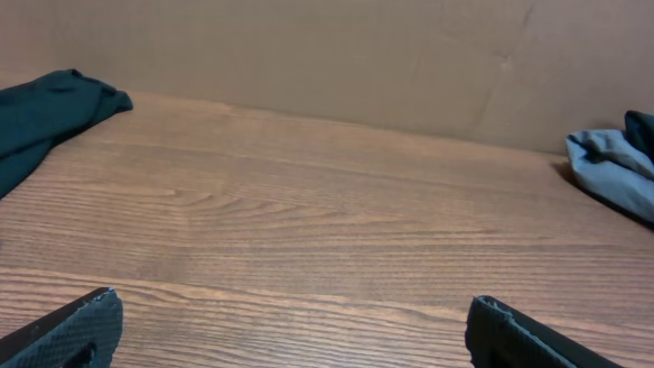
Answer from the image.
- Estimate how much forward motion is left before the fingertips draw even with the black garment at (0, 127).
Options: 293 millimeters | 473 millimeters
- 293 millimeters
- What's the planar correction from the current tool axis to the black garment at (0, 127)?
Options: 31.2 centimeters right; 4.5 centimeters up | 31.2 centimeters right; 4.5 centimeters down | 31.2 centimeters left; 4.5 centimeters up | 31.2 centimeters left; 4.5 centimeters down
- 31.2 centimeters left; 4.5 centimeters down
